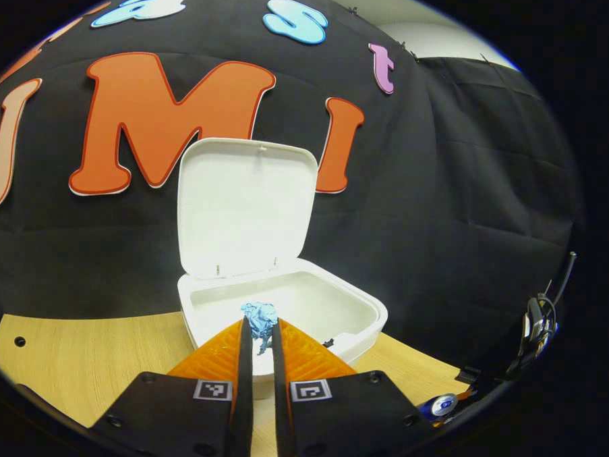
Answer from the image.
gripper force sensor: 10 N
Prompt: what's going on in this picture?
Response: a gripper is holding a crumpled, shiny light blue thing over an open white box on a wooden table, with a black backdrop and big colorful letters behind it.

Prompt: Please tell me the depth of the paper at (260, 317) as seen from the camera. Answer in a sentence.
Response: The paper at (260, 317) has a depth from the camera of 12.6 cm.

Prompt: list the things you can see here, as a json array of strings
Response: ["white box with open lid", "crumpled light blue object", "black and orange gripper fingers", "square black and white markers", "wooden table", "black backdrop", "colorful letters", "blue can"]

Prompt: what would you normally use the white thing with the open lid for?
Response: storing things

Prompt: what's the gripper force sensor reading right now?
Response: 10 N

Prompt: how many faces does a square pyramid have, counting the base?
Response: five

